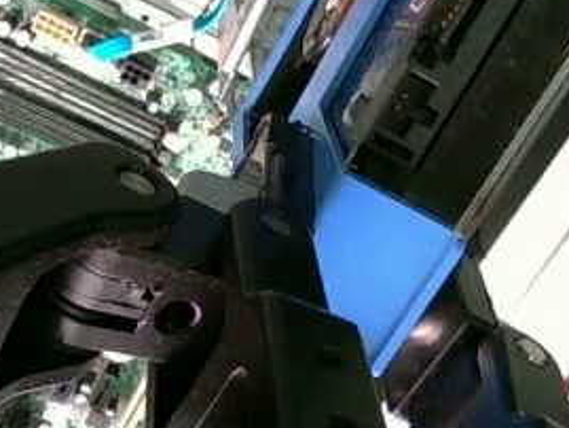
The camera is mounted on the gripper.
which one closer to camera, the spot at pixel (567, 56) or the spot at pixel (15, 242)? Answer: spot at pixel (15, 242)
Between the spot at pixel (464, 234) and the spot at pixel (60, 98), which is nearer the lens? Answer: spot at pixel (464, 234)
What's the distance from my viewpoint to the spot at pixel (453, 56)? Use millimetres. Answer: 135
